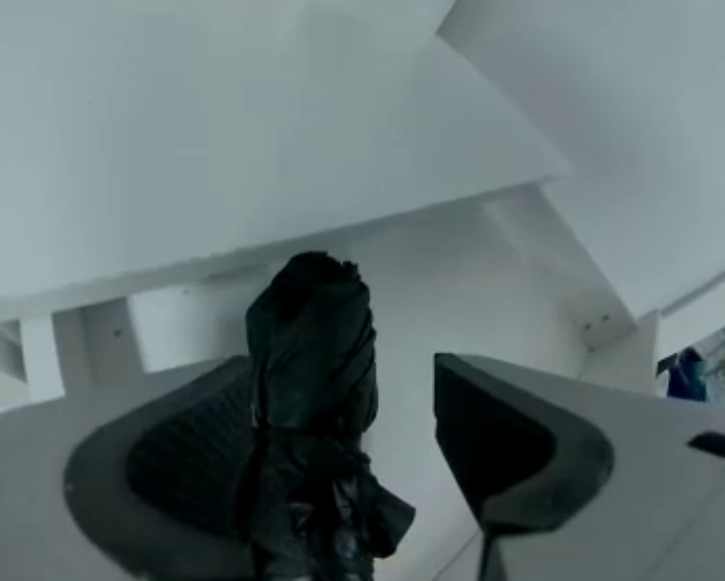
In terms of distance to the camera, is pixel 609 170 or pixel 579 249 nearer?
pixel 579 249

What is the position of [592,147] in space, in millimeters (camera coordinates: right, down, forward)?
(545, -302, 596)

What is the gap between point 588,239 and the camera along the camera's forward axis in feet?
2.248

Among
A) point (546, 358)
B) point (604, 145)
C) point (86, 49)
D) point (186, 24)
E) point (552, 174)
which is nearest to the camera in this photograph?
point (86, 49)

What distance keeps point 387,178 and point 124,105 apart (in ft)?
0.471

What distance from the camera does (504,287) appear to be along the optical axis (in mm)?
404

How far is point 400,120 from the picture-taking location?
0.704ft

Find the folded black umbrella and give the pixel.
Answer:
(312, 444)

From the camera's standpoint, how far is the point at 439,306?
34.0cm

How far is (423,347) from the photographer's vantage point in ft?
1.019

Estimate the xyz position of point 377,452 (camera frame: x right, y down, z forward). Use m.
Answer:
(0.012, 0.131, 0.253)

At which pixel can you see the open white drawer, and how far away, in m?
[481,268], 0.396 m

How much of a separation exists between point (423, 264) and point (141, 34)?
0.328 meters

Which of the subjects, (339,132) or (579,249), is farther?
(579,249)

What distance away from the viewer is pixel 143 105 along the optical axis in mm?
110

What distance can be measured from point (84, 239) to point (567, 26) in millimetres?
923

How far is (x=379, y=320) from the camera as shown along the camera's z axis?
0.297 metres

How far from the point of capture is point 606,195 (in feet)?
2.023

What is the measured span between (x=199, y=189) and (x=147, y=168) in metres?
0.023
